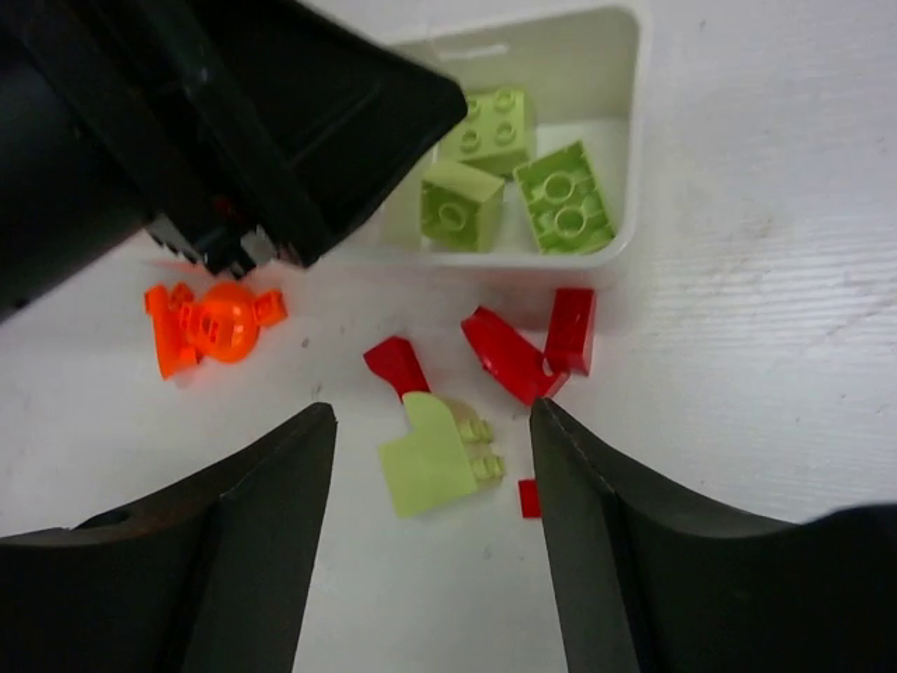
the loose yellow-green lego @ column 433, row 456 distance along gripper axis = 0.03 m
